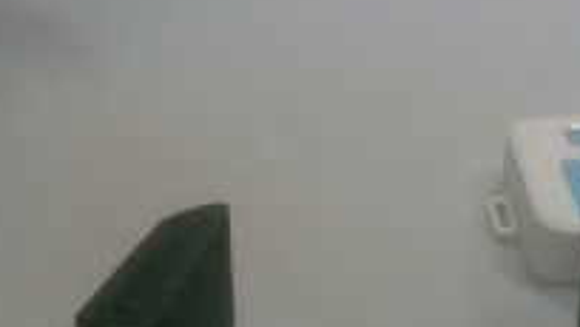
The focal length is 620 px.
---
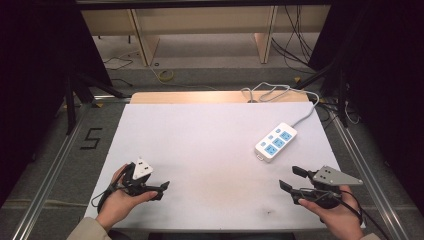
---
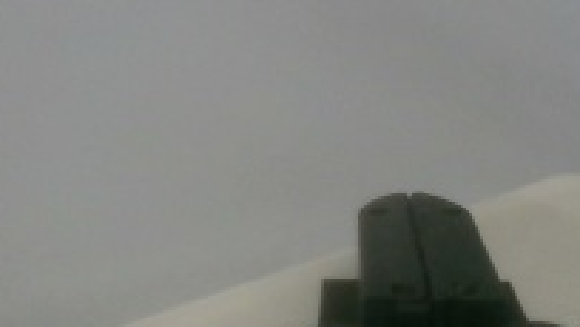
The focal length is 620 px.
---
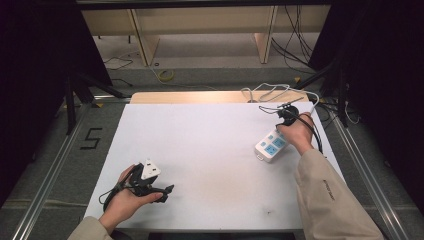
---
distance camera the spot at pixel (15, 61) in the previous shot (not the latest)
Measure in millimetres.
173

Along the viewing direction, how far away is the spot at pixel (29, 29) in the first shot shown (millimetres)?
437

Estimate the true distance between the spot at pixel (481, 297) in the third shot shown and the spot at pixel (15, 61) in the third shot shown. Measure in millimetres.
143

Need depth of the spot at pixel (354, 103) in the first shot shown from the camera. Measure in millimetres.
329

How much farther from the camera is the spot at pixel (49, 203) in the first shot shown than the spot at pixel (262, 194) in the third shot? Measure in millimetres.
134

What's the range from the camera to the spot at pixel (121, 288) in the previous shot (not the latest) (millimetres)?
150

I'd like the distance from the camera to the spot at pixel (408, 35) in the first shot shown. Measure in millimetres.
381

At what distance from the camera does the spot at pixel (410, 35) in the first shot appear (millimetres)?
381

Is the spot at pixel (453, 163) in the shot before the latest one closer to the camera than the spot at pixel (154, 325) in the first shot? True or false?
False

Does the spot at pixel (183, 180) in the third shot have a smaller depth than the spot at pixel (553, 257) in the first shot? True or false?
True

